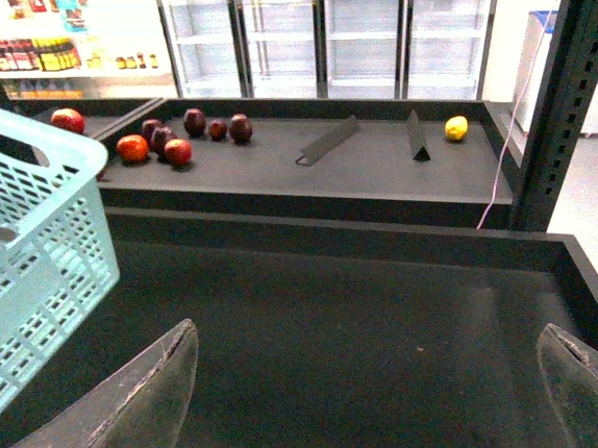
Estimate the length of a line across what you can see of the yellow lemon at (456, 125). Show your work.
Actual size: about 8.2 cm
Edge pixels: (456, 116), (456, 142)
Apparent size = 142 - 116 = 26 px
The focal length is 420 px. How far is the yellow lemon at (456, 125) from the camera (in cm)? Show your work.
Distance from the camera = focal length * actual size / apparent size = 420 * 8.2 / 26 = 132.5 cm
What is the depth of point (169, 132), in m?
1.239
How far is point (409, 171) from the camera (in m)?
1.123
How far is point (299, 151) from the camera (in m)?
1.270
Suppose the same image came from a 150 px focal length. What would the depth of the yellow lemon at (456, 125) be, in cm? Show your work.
Distance from the camera = focal length * actual size / apparent size = 150 * 8.2 / 26 = 47.3 cm
